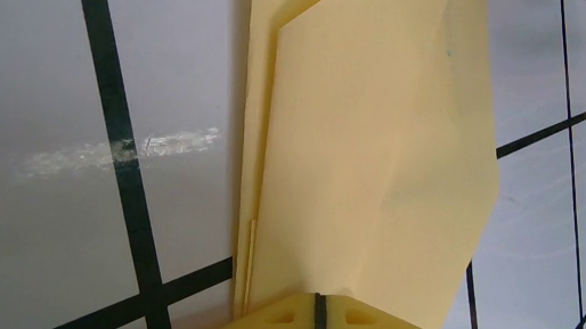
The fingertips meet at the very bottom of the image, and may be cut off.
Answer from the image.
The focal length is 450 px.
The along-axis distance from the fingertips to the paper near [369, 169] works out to 1 in.
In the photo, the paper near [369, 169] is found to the right of the gripper.
